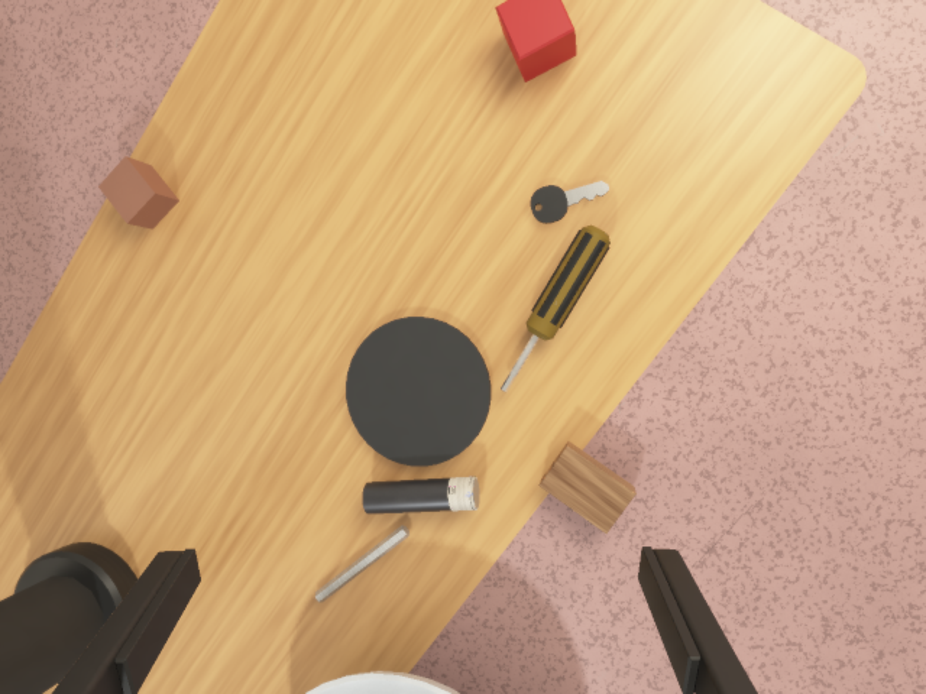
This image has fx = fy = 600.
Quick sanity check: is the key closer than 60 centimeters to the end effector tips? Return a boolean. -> true
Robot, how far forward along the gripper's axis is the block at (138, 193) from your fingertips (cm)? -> Roughly 25.4 centimeters ahead of the tips.
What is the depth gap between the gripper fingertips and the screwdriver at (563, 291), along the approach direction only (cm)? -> Something like 18.6 centimeters.
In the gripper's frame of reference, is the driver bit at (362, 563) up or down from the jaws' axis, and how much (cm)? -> 14.5 centimeters down relative to the gripper axis.
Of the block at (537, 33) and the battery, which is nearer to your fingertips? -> It's the battery that's closer.
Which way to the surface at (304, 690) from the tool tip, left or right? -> Left, judging by the image.
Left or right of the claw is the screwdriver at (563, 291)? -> Easy: right.
